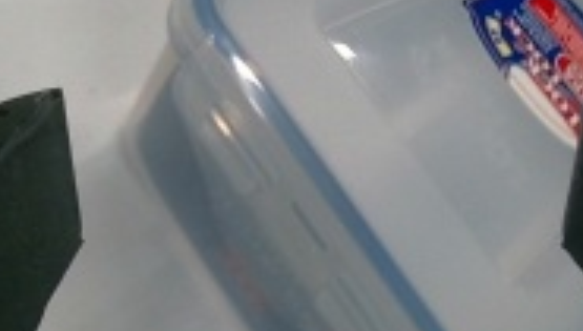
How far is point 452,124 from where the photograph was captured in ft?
0.521

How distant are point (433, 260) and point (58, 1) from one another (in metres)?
0.137

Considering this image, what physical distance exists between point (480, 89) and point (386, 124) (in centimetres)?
3.4

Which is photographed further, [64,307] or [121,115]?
[121,115]

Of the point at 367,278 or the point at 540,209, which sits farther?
the point at 540,209

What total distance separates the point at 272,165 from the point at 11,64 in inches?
3.70

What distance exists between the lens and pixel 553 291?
154 millimetres

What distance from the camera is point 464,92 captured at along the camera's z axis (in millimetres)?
165

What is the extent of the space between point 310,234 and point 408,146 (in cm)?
3.0

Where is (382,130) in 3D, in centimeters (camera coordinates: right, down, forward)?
(1.9, -0.7, 14.7)

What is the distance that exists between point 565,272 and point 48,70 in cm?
14.5

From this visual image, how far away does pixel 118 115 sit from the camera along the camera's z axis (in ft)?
0.645

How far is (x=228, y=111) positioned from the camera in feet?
0.451

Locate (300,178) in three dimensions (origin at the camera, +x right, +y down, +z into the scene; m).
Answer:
(0.002, 0.002, 0.133)

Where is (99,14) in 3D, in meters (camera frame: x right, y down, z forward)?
(-0.060, -0.047, 0.209)

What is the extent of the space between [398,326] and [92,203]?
90 millimetres

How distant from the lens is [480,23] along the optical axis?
18.0cm

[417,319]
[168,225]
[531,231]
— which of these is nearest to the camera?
[417,319]

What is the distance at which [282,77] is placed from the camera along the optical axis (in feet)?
0.454

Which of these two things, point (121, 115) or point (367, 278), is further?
point (121, 115)

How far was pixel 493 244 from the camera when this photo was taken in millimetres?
150

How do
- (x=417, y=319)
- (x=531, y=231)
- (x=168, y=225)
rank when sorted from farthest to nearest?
(x=168, y=225) > (x=531, y=231) > (x=417, y=319)

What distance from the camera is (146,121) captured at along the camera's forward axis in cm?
20.0
